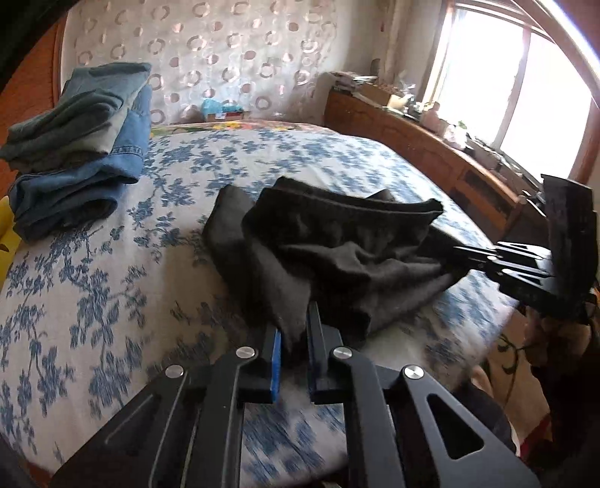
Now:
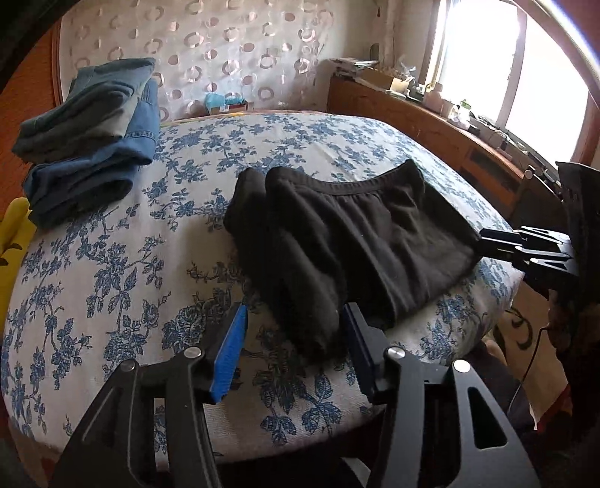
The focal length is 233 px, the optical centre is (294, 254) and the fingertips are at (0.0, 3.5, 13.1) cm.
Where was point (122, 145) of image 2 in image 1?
[107, 163]
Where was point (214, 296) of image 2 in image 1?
[198, 340]
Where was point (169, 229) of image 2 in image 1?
[153, 260]
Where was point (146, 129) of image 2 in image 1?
[134, 144]
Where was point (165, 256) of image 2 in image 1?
[147, 289]
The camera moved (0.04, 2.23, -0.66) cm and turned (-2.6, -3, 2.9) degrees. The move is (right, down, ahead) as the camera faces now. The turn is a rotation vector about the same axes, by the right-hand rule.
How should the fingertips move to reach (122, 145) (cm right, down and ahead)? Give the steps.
Match in image 1: (107, 163)
Lens distortion: too large to triangulate
Depth: about 15.2 cm
Right of the camera: about -15.8 cm
Down from the camera: about -9.9 cm
From the fingertips = (right, down, depth) - fingertips = (-15.8, -9.9, 15.2) - (0.0, 3.5, 13.1) = (-15.8, -13.4, 2.1) cm
Between the fingers? no
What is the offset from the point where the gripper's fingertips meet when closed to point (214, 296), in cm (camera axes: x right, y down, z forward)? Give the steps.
Match in image 1: (198, 340)
Lens distortion: too large to triangulate
Depth: about 13.6 cm
Right of the camera: about -4.9 cm
Down from the camera: about 2.6 cm
From the fingertips = (right, down, depth) - fingertips = (-4.9, 2.6, 13.6) - (0.0, 3.5, 13.1) = (-4.9, -0.9, 0.5) cm
Between the fingers? maybe
